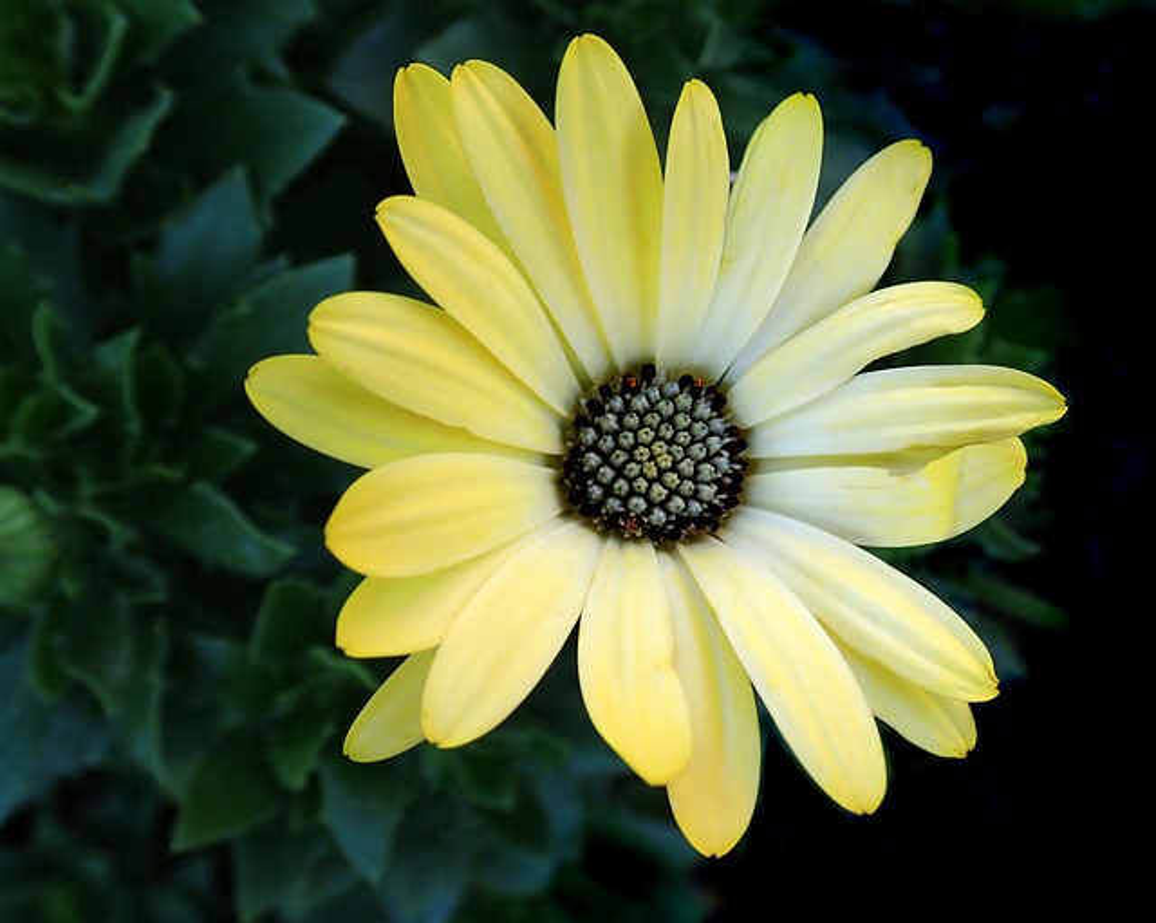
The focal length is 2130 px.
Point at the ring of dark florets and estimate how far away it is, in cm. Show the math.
Position in the image: (654, 457)
Edges: (568, 452), (745, 463)
Size in pixels = √((745 − 568)² + (463 − 452)²) = 177 px
True size ≈ 1.4 cm
Distance from the camera = focal length × true size / size in pixels = 2130 × 1.4 / 177 = 16.8 cm
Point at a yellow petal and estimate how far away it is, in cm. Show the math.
Position in the image: (611, 195)
Edges: (589, 37), (636, 365)
Size in pixels = √((636 − 589)² + (365 − 37)²) = 331 px
True size ≈ 2.3 cm
Distance from the camera = focal length × true size / size in pixels = 2130 × 2.3 / 331 = 14.8 cm
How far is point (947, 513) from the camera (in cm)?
14.6
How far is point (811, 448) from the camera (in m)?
0.157
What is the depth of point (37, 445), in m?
0.180
